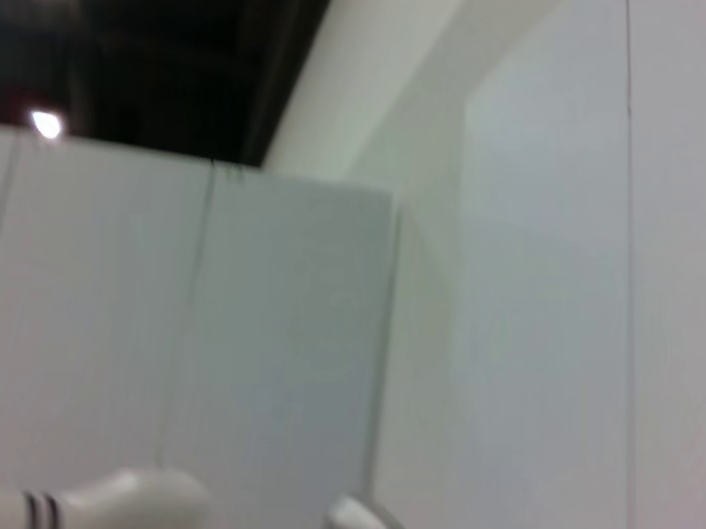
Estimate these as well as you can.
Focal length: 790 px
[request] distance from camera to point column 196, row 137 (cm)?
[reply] 504.4 centimetres
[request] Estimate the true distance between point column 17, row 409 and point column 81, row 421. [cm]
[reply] 11.4 centimetres
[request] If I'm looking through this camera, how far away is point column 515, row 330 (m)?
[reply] 0.951 metres
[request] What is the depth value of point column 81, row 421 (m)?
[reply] 1.480 metres
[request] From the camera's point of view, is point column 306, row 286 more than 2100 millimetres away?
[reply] Nope
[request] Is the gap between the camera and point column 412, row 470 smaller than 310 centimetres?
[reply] Yep
